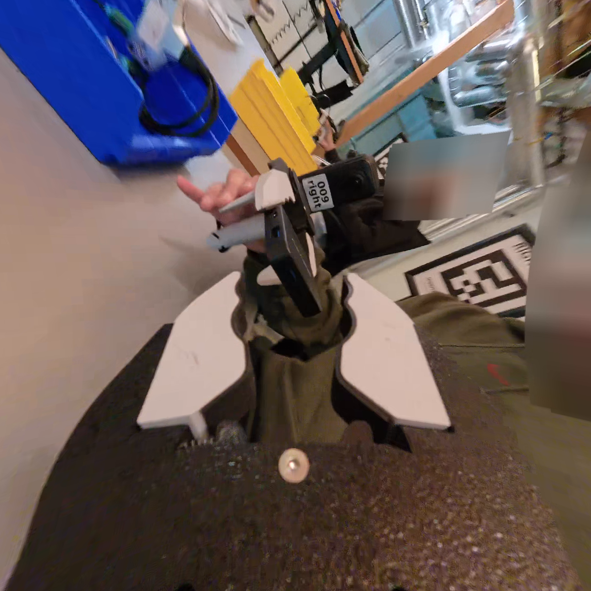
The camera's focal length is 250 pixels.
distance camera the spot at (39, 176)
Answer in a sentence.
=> The camera sees the spot at (39, 176) at a depth of 22.3 centimetres.
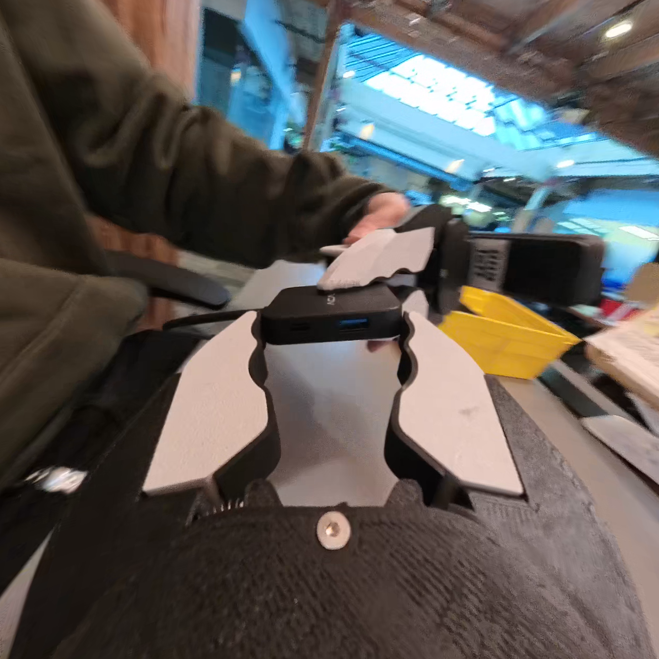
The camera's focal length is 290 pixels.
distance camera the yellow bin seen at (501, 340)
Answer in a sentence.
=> The camera sees the yellow bin seen at (501, 340) at a depth of 45.3 centimetres.
